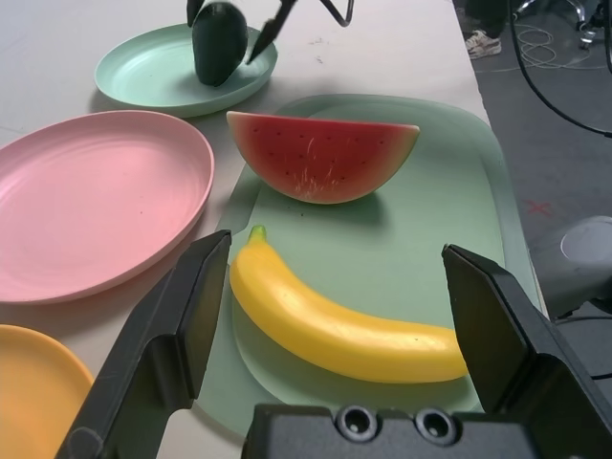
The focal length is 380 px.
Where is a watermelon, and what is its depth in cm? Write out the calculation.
Pixel: (319, 162)
Edges: (242, 155), (400, 167)
Span in pixels = √((400 - 242)² + (167 - 155)²) = 158 px
Actual span ≈ 11.4 cm
Distance from the camera = focal length × actual span / span in pixels = 380 × 11.4 / 158 = 27.4 cm
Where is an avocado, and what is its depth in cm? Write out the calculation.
Pixel: (220, 35)
Edges: (193, 44), (247, 44)
Span in pixels = 247 - 193 = 54 px
Actual span ≈ 5.6 cm
Distance from the camera = focal length × actual span / span in pixels = 380 × 5.6 / 54 = 39.4 cm
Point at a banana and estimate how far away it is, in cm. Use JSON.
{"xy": [356, 344], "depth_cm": 19.7}
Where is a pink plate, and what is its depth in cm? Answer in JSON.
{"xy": [102, 190], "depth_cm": 31.7}
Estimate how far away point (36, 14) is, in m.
0.63
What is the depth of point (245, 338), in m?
0.23
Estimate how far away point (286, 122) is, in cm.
25.7
